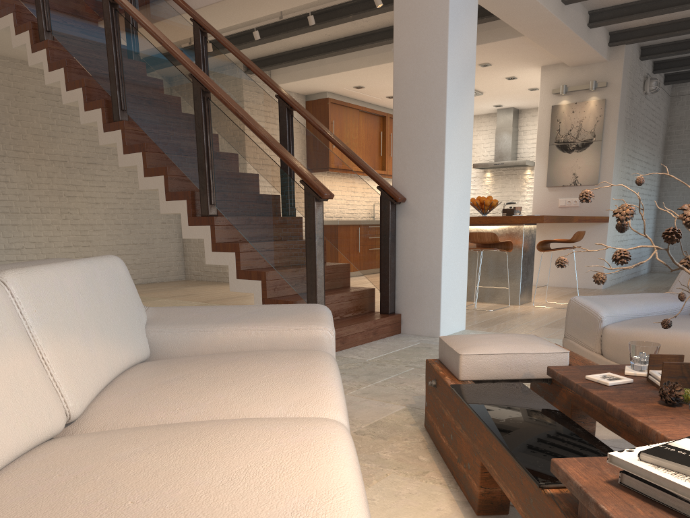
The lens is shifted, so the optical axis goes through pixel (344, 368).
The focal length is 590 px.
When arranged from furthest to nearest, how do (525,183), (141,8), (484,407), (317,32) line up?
(525,183)
(317,32)
(141,8)
(484,407)

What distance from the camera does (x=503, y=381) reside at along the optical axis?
7.48ft

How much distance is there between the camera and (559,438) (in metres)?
1.50

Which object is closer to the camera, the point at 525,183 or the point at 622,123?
the point at 622,123

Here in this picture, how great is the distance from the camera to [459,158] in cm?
437

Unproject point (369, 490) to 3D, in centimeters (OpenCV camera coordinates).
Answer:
(8, 40, 194)

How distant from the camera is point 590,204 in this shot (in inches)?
298

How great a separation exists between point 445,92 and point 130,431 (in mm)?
3674

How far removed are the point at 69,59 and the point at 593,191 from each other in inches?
240

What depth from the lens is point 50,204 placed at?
25.4ft

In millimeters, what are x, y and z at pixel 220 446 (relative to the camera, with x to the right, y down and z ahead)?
(-241, 150, 1134)

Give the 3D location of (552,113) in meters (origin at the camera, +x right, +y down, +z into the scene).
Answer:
(2.68, -3.29, 7.59)

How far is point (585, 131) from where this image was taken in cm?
740

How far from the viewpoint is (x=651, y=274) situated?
980 centimetres

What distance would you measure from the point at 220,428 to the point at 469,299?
5.63 m

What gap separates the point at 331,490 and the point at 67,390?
0.83m

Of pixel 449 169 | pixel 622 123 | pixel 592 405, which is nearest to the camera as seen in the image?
pixel 592 405

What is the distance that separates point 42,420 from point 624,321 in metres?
2.34

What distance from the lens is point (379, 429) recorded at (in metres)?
2.51

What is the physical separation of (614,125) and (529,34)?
1.87 meters

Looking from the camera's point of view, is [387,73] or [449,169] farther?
[387,73]

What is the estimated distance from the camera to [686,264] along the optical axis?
1495 mm

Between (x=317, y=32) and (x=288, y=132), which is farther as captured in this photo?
(x=317, y=32)
